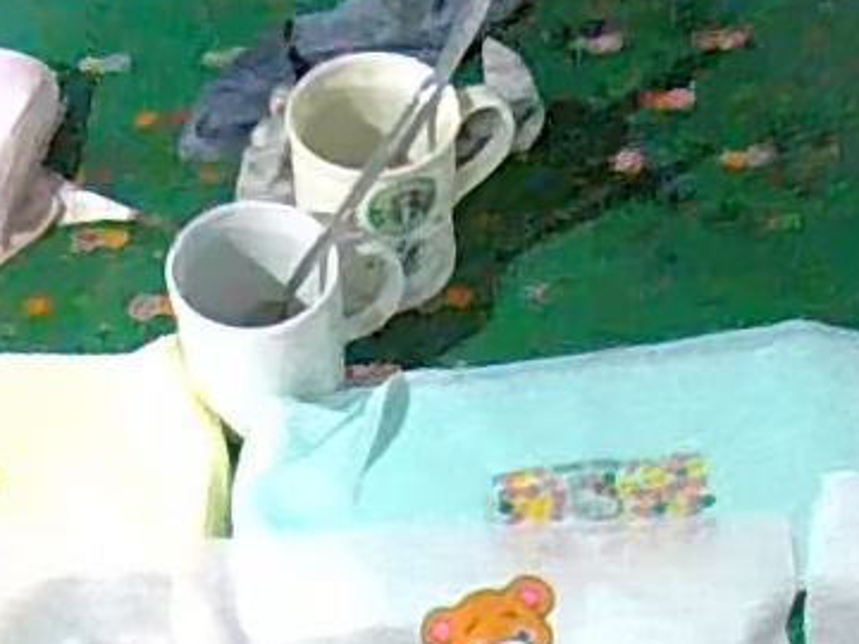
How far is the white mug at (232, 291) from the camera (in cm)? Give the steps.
Edge pixels: (247, 200), (245, 437)
True size ≈ 11.7 cm
Size in the image = √((247 − 245)² + (437 − 200)²) = 237 px
Focal length ≈ 1380 px
Depth = focal length × true size / size in the image = 1380 × 11.7 / 237 = 68.1 cm
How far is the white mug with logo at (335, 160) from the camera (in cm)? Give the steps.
Edge pixels: (499, 95), (397, 308)
True size ≈ 12.4 cm
Size in the image = √((499 − 397)² + (308 − 95)²) = 236 px
Depth = focal length × true size / size in the image = 1380 × 12.4 / 236 = 72.5 cm
